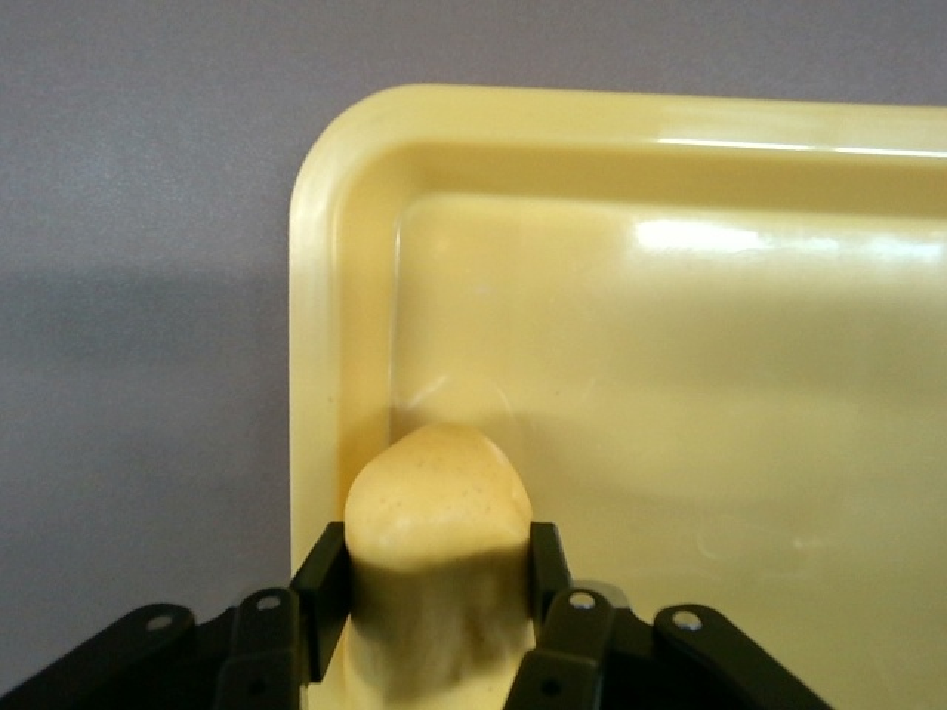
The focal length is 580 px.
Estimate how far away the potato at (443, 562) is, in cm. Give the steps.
Physical size ≈ 4.2 cm
Endpoints: (351, 562), (526, 562)
Size in pixels = 526 - 351 = 175 px
Depth = focal length * physical size / size in pixels = 580 * 4.2 / 175 = 13.9 cm
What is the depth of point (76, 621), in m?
0.208
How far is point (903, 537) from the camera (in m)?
0.190
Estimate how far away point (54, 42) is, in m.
0.180
